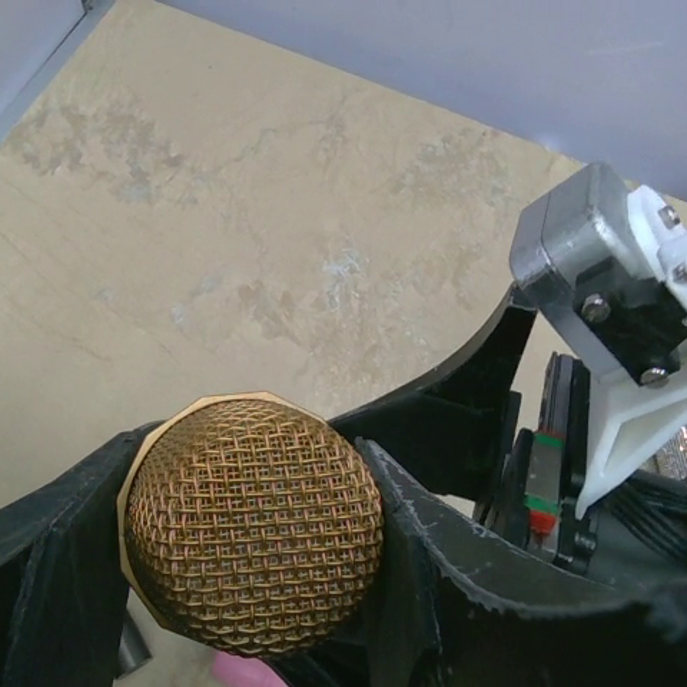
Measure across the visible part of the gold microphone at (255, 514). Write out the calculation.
Real size ≈ 4.6 cm
Endpoints: (199, 641), (303, 410)
Size in the image = √((303 - 199)² + (641 - 410)²) = 253 px
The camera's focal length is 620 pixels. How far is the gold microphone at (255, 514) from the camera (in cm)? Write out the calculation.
Distance = focal length × real size / size in the image = 620 × 4.6 / 253 = 11.3 cm
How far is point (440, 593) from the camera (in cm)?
7.5
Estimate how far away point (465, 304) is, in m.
0.55
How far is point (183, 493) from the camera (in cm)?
10.8
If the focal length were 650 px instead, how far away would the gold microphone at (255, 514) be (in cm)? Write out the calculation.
Distance = focal length × real size / size in the image = 650 × 4.6 / 253 = 11.8 cm
